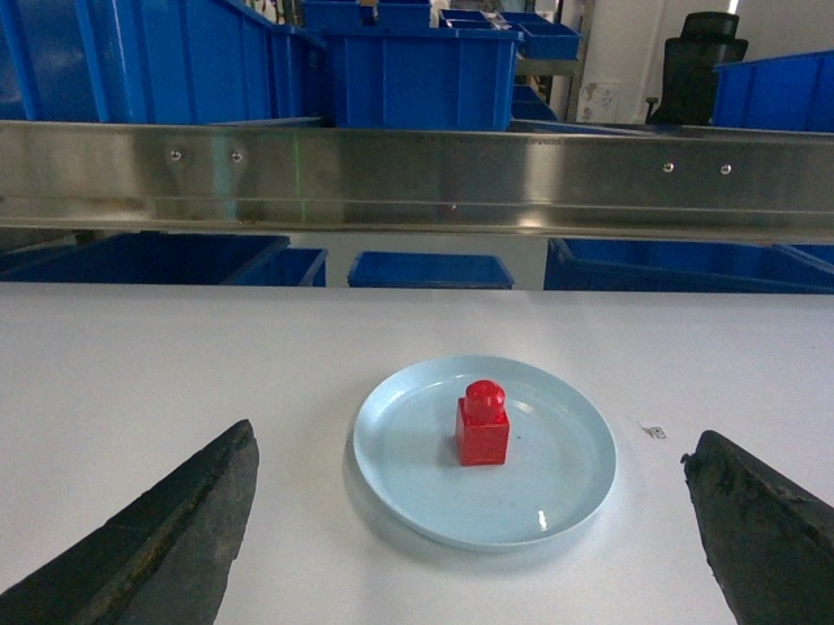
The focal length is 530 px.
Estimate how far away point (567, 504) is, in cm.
33.4
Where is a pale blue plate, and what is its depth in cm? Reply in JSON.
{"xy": [547, 488], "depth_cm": 34.5}
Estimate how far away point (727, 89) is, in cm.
108.5
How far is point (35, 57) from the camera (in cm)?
45.8
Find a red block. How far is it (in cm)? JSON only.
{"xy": [482, 422], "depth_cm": 34.6}
